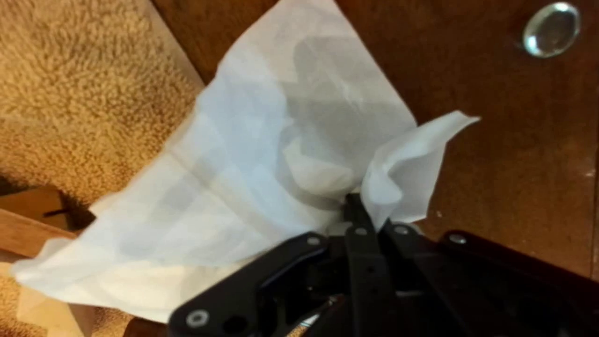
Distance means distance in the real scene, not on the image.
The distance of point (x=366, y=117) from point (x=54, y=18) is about 0.114 m.
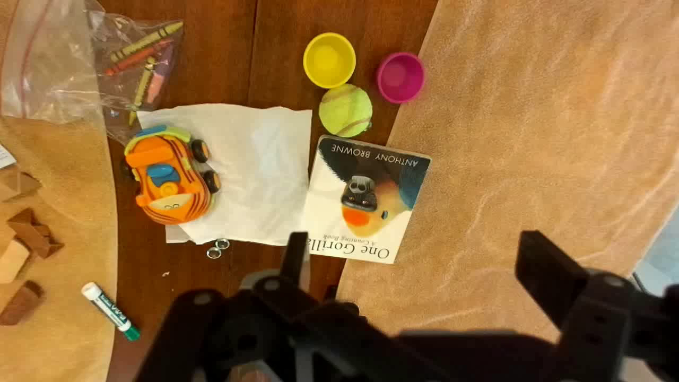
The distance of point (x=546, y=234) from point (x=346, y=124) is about 0.433 m.
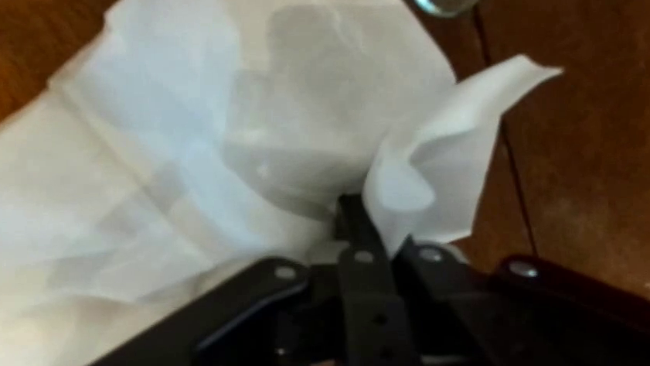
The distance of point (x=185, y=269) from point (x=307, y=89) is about 0.060 m.
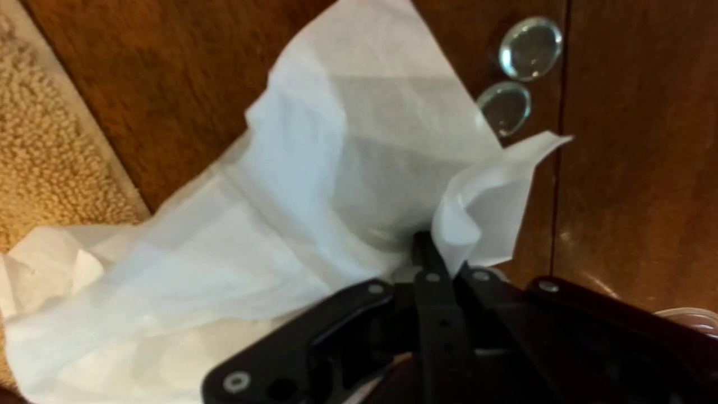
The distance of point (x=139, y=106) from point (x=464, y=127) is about 0.104 m.
